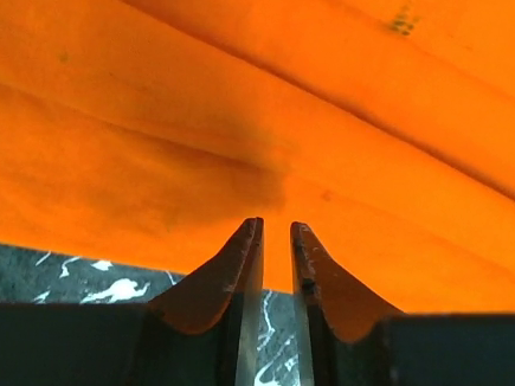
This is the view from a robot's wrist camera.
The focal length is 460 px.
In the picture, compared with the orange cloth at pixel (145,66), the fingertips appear lower.
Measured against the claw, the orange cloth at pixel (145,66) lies left.
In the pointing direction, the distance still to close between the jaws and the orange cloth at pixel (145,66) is 0.019 meters.
